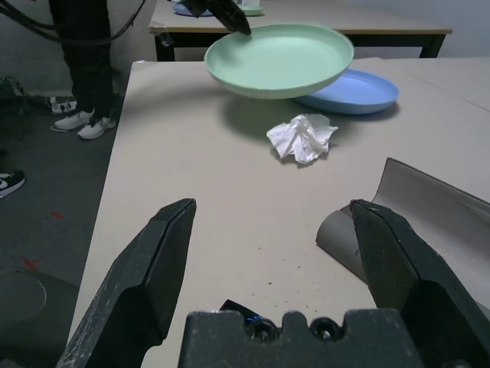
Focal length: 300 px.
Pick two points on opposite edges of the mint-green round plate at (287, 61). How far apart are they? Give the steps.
True size ≈ 17.6 cm
Edges: (205, 61), (350, 61)
Size in the image = 350 - 205 = 145 px
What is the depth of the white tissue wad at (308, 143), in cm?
33.3
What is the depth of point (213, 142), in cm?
35.4
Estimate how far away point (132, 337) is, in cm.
7.8
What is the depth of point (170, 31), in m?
1.016
